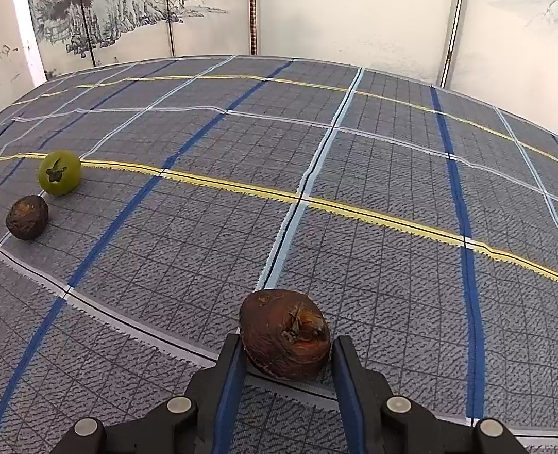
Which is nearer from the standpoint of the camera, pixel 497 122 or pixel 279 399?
pixel 279 399

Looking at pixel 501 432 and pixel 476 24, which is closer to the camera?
pixel 501 432

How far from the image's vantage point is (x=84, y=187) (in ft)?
0.711

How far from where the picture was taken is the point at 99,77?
0.485 metres

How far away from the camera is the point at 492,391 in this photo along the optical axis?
0.104 metres

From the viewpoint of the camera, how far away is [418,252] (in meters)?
0.164

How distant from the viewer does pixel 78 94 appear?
42.1 centimetres

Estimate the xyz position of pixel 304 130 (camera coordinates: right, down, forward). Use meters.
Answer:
(0.021, -0.084, 0.264)

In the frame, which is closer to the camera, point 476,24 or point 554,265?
point 554,265

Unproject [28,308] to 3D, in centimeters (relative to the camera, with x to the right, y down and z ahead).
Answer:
(-14.6, 4.1, 13.7)

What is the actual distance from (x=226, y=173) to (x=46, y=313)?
14.7 centimetres

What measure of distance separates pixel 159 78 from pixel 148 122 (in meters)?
0.170

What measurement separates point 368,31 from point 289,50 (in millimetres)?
214

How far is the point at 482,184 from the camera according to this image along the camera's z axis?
0.714 ft

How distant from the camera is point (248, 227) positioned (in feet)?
0.585

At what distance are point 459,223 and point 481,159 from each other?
0.113m

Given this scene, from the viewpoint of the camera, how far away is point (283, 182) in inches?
8.21
